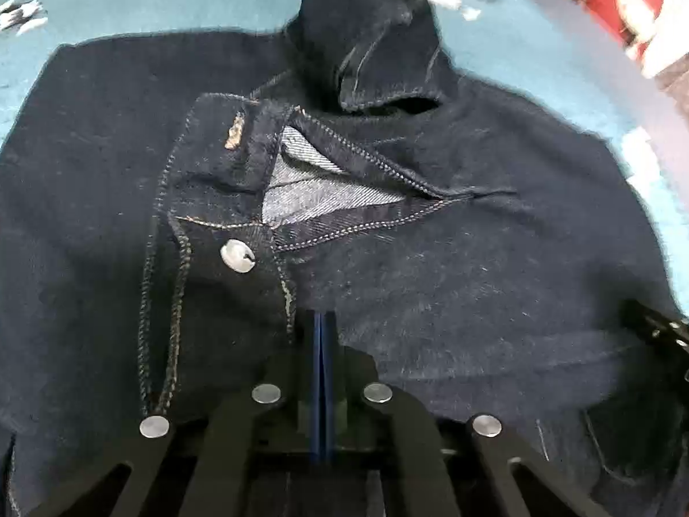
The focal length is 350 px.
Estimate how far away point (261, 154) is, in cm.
16.3
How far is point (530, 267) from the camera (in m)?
0.175
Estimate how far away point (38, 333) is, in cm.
10.7
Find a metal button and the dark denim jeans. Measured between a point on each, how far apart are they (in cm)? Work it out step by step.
Metal button: at (239, 256), depth ≈ 14.1 cm
Dark denim jeans: at (430, 282), depth ≈ 15.8 cm
Difference in the image plane ≈ 8.6 cm
Depth difference = 15.8 − 14.1 = 1.7 cm
Straight-line distance = √(difference in the image plane² + depth difference²) = √(8.6² + 1.7²) = 8.8 cm
